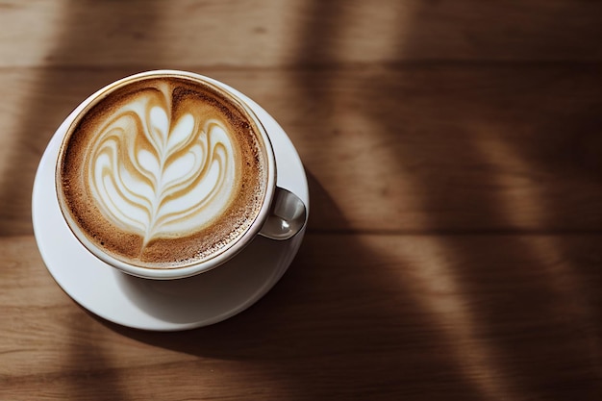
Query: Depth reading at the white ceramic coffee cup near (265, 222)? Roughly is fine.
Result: Around 0.52 metres
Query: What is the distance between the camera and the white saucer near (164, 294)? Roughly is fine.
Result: Around 0.53 metres
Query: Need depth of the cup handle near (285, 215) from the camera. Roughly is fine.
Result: Around 0.52 metres
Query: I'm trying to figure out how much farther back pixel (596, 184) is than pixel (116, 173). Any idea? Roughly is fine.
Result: Around 0.08 metres
